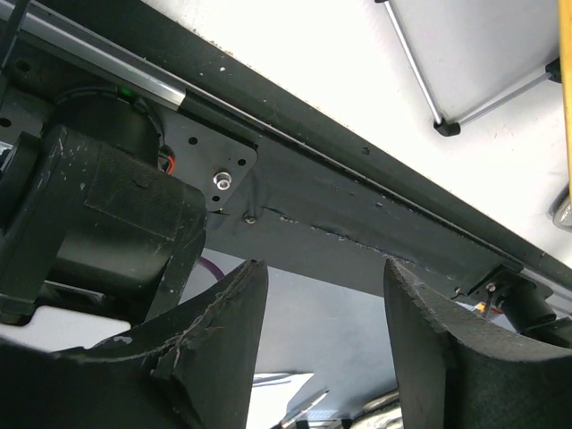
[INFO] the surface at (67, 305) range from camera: 174 mm
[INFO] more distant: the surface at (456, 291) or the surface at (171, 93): the surface at (456, 291)
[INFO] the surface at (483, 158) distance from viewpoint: 360 mm
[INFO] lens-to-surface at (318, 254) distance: 408 mm
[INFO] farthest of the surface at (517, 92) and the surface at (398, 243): the surface at (398, 243)
